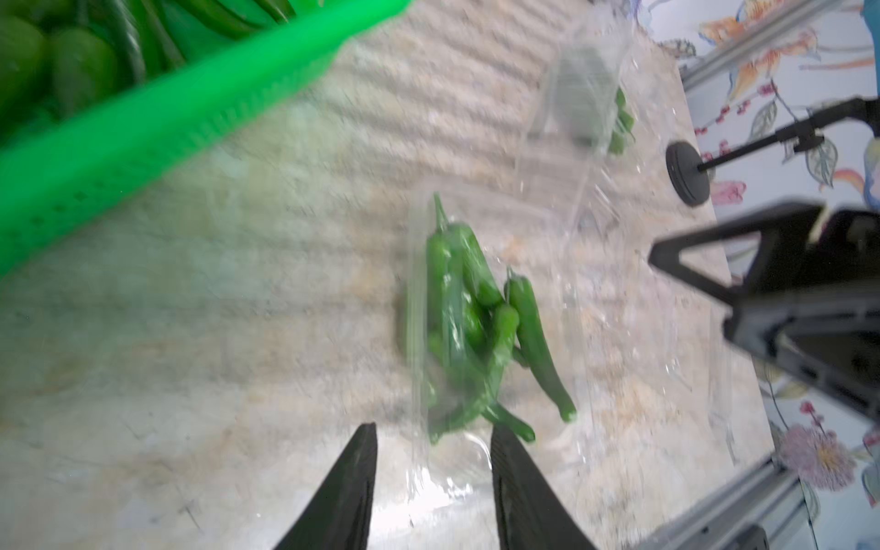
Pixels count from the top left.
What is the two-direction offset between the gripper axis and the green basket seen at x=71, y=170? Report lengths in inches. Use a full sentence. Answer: Aligning the claw with the green basket seen at x=71, y=170 in the tool frame takes 4.1 inches left and 2.8 inches up.
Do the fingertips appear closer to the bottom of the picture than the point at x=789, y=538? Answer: No.
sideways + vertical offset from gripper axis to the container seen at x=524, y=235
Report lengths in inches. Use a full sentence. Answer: To center the container seen at x=524, y=235 on the tool axis, the gripper moves 3.5 inches right and 0.9 inches down.
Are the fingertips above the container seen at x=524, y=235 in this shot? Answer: No.
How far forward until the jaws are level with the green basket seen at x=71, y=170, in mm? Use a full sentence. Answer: In the pointing direction, the distance still to close between the jaws and the green basket seen at x=71, y=170 is 28 millimetres.
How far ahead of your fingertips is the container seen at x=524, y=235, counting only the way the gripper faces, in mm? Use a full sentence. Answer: Along the tool axis, the container seen at x=524, y=235 sits beyond the tool tip by 226 millimetres.
